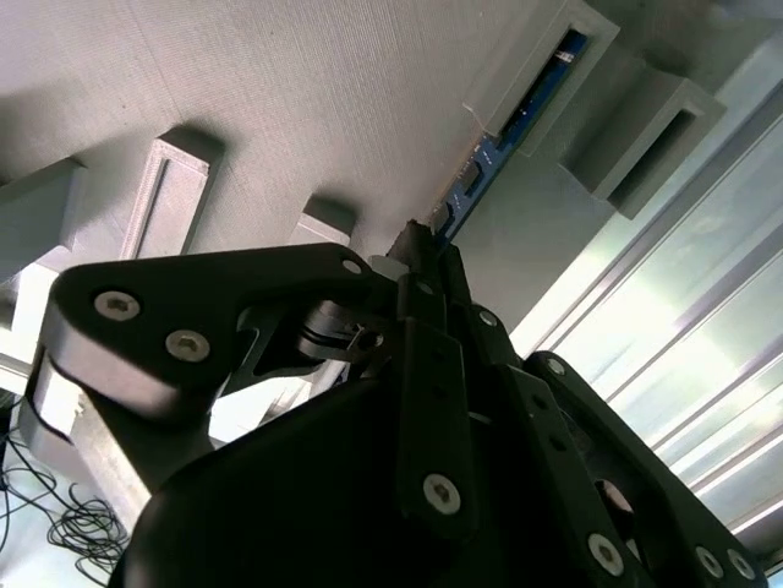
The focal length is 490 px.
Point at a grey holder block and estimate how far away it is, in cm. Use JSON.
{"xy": [664, 115], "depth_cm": 12.3}
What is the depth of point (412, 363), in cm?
8.9
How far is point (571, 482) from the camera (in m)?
0.08
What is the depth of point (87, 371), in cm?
6.9
